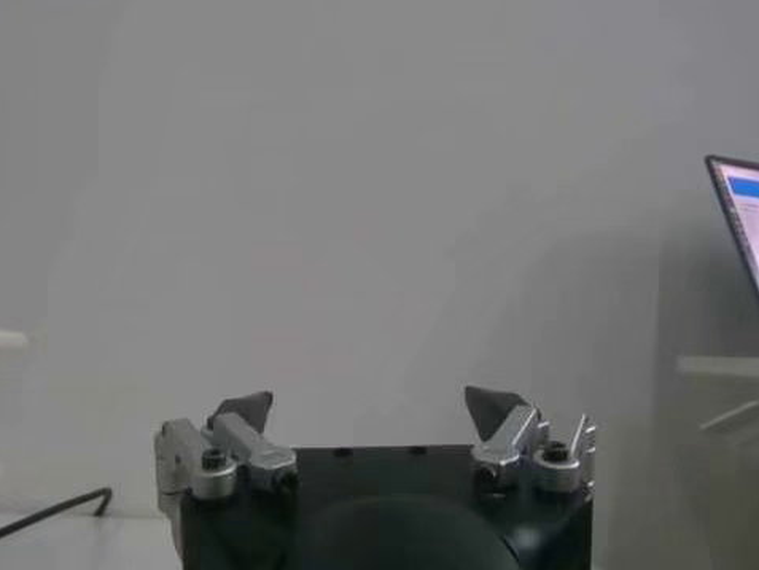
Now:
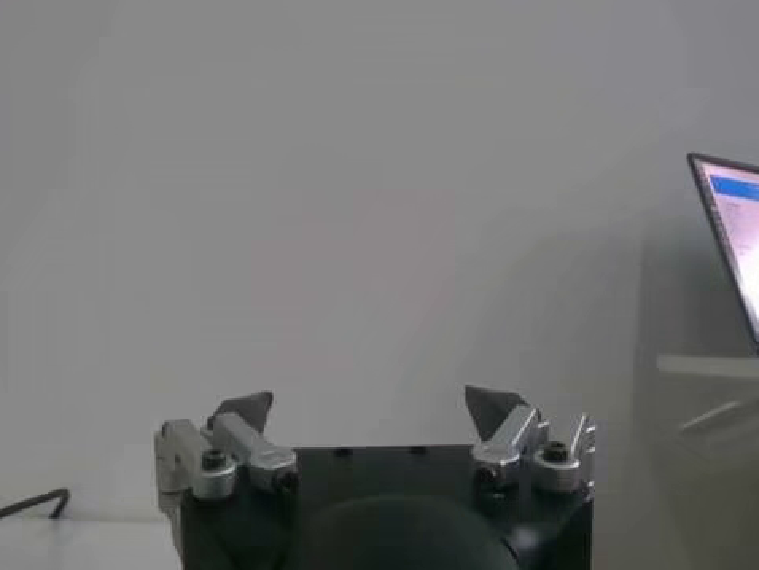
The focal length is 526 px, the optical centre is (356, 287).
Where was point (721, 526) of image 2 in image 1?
[745, 525]
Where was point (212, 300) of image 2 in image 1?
[241, 307]
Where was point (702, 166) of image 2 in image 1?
[720, 168]
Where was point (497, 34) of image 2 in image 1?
[513, 43]
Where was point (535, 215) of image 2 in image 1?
[553, 220]
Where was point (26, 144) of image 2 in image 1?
[64, 161]
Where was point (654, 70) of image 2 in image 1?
[670, 74]
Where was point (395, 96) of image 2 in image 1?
[414, 106]
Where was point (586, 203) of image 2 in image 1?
[604, 206]
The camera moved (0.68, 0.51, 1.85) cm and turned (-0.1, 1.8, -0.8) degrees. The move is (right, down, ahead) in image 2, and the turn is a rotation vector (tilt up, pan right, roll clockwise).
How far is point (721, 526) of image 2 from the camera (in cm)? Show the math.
Match in image 1: (745, 525)
Lens distortion: small
Corrected for the turn = (745, 525) rotated by (0.1, -1.8, 0.8) degrees = (716, 524)
Parallax in x = 716 − 721 = -5 px, too small to triangulate
Depth ≈ 64.1 cm
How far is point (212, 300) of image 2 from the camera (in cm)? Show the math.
Match in image 1: (241, 307)
Lens distortion: small
Corrected for the turn = (241, 307) rotated by (0.1, -1.8, 0.8) degrees = (223, 304)
Parallax in x = 223 − 212 = 11 px
Pixels from centre = 223 − 356 = -133 px
Depth = (focal length × move right − pixels from centre × move ahead) ÷ parallax = (526 × 0.68 − (-133) × 1.85) ÷ 11 = (357.68 − (-246.05)) ÷ 11 = 603.73 ÷ 11 = 54.9 cm
